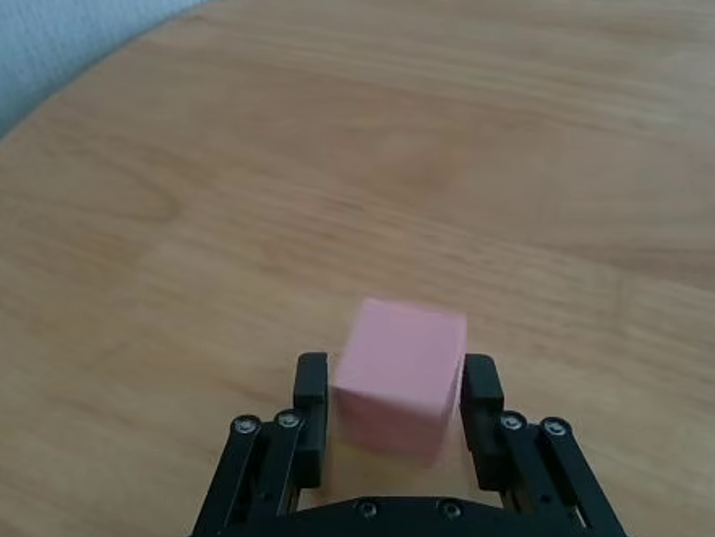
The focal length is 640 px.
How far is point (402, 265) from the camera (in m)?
0.23
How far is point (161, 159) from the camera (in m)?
0.28
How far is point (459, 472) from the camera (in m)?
0.18
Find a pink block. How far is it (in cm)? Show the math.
Pixel: (398, 378)
Endpoints: (385, 450), (411, 305)
Size in the image = √((411 − 385)² + (450 − 305)²) = 147 px
Physical size ≈ 4.1 cm
Depth = focal length × physical size ÷ size in the image = 640 × 4.1 ÷ 147 = 17.9 cm
